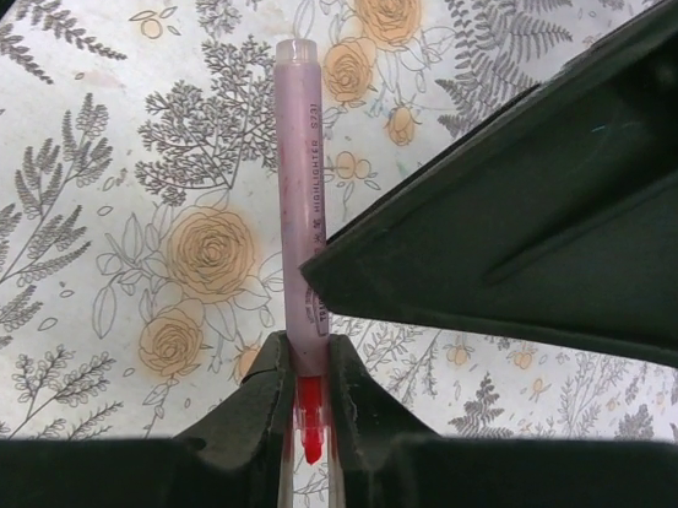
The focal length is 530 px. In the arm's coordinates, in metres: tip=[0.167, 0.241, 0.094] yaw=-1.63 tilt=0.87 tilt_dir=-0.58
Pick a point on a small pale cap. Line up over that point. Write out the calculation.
Small pale cap: pixel (297, 49)
Spot straight below the gripper: (206, 296)
Offset right in the image ≈ -0.010 m (as if seen from straight overhead; perspective puts the point's pixel right of the landing spot)
Offset up in the image ≈ 0.076 m
Image right, in the arm's axes = (cos(yaw), sin(yaw)) = (cos(-1.63), sin(-1.63)) = (-0.059, -0.998)
Image up, in the arm's axes = (-sin(yaw), cos(yaw)) = (0.998, -0.059)
Move = offset right · image right + offset up · image up = -0.010 · (-0.059, -0.998) + 0.076 · (0.998, -0.059) = (0.076, 0.005) m
New position = tip + move = (0.167, 0.241) + (0.076, 0.005) = (0.243, 0.246) m
Distance to move = √(0.076² + 0.005²) = 0.076 m
Lined up to begin with (within 0.02 m)? 0.076 ≥ 0.02, so no
